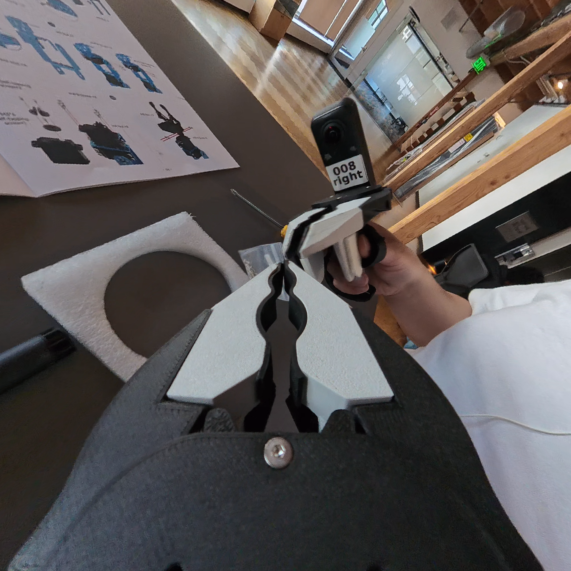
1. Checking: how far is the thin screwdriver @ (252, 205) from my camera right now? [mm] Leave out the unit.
277
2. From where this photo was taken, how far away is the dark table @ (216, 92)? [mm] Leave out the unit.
363
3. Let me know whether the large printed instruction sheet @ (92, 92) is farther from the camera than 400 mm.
no
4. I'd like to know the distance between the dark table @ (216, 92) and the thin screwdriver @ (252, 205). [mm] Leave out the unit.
227
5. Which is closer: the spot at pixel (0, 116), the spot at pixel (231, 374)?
spot at pixel (231, 374)
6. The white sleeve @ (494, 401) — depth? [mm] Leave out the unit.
176
